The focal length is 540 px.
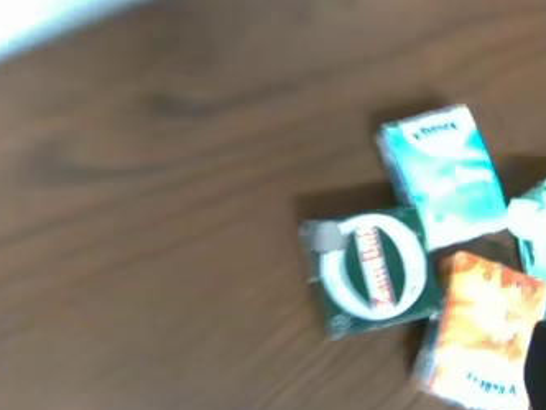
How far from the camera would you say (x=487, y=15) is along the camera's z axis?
37.1 centimetres

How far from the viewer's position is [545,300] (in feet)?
0.954

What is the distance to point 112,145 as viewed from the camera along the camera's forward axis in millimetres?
313

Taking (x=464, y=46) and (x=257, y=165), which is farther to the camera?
(x=464, y=46)

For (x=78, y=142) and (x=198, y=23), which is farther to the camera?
(x=198, y=23)

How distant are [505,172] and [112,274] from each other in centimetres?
24.7

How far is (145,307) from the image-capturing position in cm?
29.3

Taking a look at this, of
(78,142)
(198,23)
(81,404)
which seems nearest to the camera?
(81,404)

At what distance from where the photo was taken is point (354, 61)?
0.348 metres

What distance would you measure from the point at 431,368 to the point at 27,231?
0.759ft

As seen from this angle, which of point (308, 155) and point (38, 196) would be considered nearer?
point (38, 196)

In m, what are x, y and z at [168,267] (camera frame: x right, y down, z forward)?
(-0.059, 0.035, 0.300)

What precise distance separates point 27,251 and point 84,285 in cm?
3.8

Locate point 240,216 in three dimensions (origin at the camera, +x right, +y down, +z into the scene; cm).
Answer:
(-1.9, 0.7, 31.3)

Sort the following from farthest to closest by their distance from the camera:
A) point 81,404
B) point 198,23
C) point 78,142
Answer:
point 198,23 > point 78,142 > point 81,404

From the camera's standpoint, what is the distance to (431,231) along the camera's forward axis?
0.300m

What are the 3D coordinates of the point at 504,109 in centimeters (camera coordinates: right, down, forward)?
(15.0, -6.2, 35.4)

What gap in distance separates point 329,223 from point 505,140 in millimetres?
140

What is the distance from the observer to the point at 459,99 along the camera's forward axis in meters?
0.352

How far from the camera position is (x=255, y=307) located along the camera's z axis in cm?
30.2

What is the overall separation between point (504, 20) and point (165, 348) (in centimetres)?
31.0

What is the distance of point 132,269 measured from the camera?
0.976ft

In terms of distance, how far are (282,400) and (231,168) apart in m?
0.133
